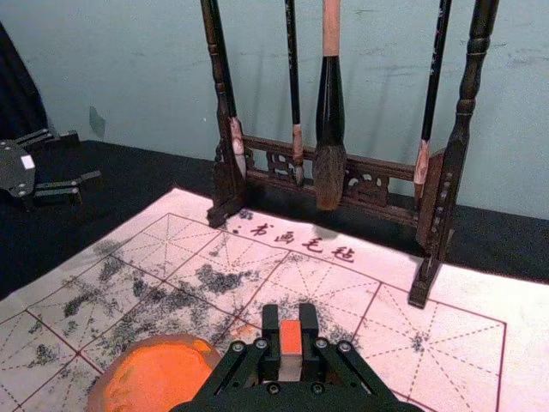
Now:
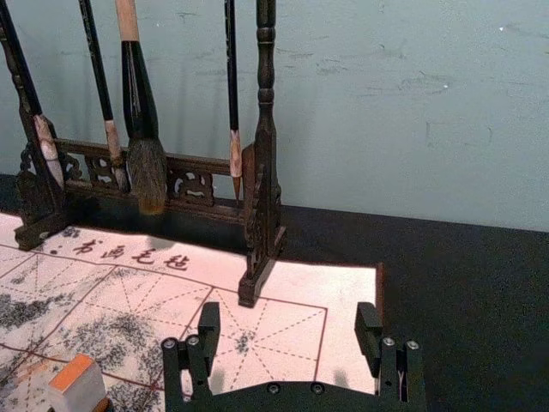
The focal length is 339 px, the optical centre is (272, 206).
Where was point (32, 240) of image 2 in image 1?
[219, 220]
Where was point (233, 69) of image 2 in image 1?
[435, 84]
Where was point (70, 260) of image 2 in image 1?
[250, 240]
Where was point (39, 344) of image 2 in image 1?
[241, 311]
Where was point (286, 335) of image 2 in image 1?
[461, 342]
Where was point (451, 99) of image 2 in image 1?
out of view
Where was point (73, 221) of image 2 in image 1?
[246, 205]
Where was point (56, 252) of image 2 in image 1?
[237, 232]
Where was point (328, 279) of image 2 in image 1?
[504, 291]
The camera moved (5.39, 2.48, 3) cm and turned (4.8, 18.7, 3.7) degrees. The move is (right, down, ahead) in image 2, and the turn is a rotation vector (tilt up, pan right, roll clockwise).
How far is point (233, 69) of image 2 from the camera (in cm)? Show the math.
Match in image 1: (435, 84)
Lens distortion: small
Corrected for the turn = (435, 84) rotated by (-4.8, -18.7, -3.7) degrees = (305, 119)
Disparity in x = 305 - 233 = 72 px
Pixels from centre = 305 - 272 = 33 px
Depth = (focal length · move right - pixels from centre · move ahead) / disparity = (339 · 5.39 - 33 · 3) / 72 = (1827.21 - 99) / 72 = 1728.21 / 72 = 24.0 cm
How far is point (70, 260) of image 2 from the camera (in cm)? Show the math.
Match in image 1: (250, 240)
Lens distortion: small
Corrected for the turn = (250, 240) rotated by (-4.8, -18.7, -3.7) degrees = (135, 278)
Disparity in x = 135 - 70 = 65 px
Pixels from centre = 135 - 272 = -137 px
Depth = (focal length · move right - pixels from centre · move ahead) / disparity = (339 · 5.39 - (-137) · 3) / 65 = (1827.21 - (-411)) / 65 = 2238.21 / 65 = 34.4 cm
